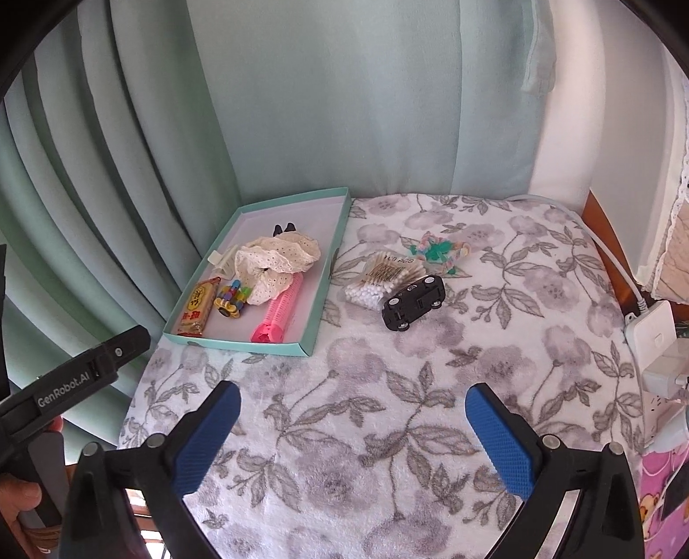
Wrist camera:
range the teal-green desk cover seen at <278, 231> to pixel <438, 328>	Teal-green desk cover not found
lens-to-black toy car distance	26.8 cm
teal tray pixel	<240, 344>
